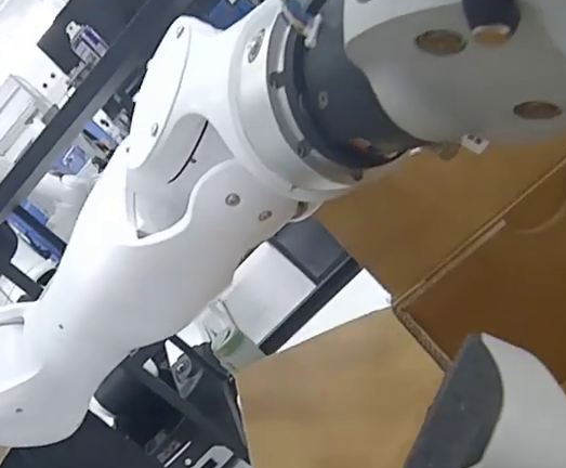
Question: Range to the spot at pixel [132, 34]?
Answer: Roughly 75.1 cm

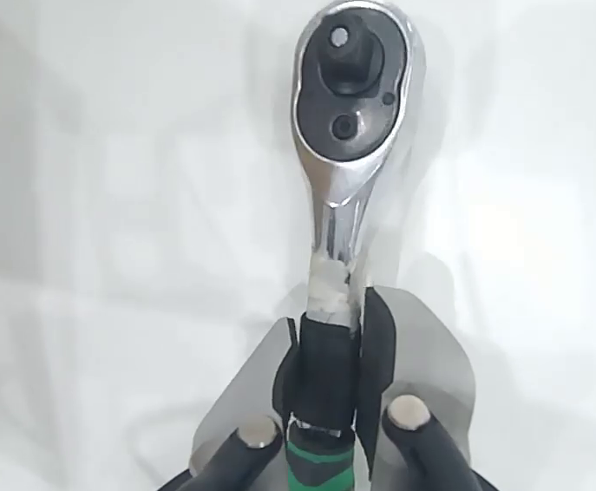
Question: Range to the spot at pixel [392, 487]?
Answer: Roughly 7.8 cm

